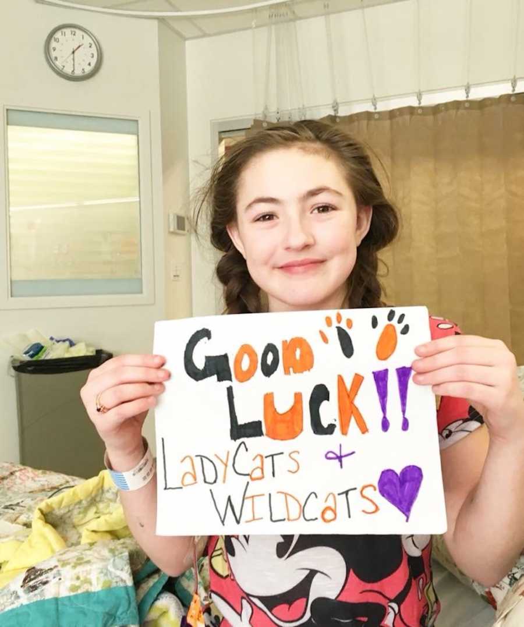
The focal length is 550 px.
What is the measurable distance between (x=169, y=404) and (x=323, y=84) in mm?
2745

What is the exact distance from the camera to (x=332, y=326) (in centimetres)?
69

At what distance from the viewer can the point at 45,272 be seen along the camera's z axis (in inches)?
111

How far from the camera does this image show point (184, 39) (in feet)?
10.9

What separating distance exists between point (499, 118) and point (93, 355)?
2.26 meters

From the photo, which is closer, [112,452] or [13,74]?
[112,452]

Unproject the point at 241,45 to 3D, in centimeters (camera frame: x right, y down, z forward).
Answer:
(-12, -157, 321)

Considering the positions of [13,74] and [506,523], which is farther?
[13,74]

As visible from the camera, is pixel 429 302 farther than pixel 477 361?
Yes

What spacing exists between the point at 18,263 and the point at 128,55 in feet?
4.16

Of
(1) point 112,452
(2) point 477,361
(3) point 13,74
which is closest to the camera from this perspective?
(2) point 477,361

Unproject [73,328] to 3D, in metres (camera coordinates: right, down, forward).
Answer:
(-0.99, 0.08, 2.89)

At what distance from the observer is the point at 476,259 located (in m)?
2.69

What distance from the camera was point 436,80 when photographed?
2848 mm

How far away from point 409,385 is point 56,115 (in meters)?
2.73

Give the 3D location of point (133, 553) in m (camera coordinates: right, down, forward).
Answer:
(-0.22, 0.42, 0.95)

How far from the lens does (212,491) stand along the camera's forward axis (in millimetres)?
689

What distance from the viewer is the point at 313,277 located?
0.82 metres

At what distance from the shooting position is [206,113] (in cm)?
333

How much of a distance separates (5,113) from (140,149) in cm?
68

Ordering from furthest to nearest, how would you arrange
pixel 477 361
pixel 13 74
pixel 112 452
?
pixel 13 74
pixel 112 452
pixel 477 361

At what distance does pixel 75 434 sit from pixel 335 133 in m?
2.14

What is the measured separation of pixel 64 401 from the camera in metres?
2.59
